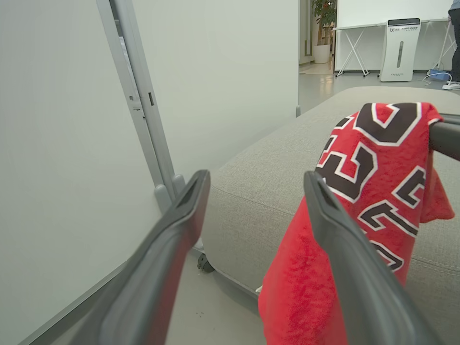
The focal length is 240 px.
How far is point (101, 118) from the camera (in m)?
0.542
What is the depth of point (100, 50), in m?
0.512
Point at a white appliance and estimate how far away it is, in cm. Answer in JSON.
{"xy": [401, 28], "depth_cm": 278.1}
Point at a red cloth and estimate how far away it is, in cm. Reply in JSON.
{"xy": [376, 159], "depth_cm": 18.8}
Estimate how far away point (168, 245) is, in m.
0.068
